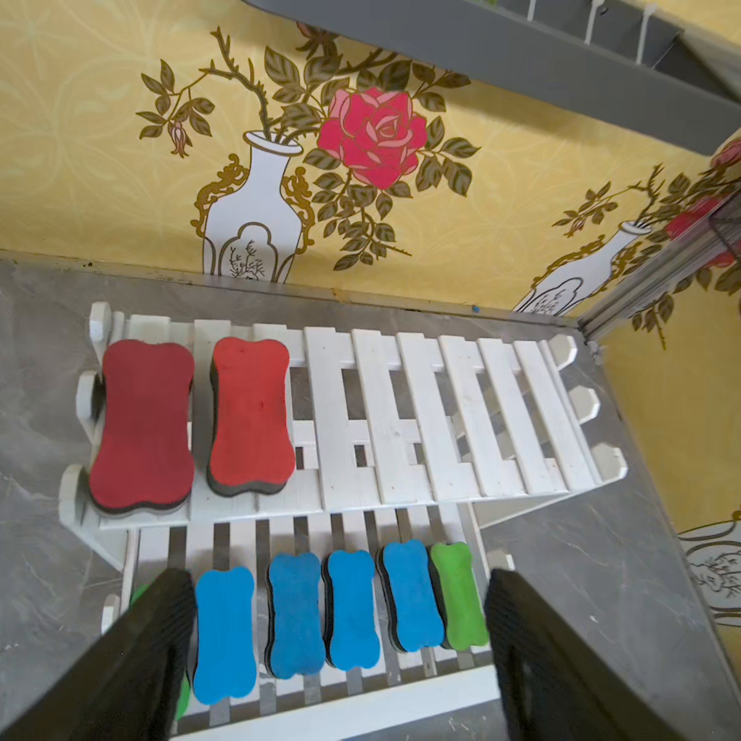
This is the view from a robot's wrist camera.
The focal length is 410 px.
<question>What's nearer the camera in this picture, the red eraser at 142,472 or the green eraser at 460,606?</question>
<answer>The red eraser.</answer>
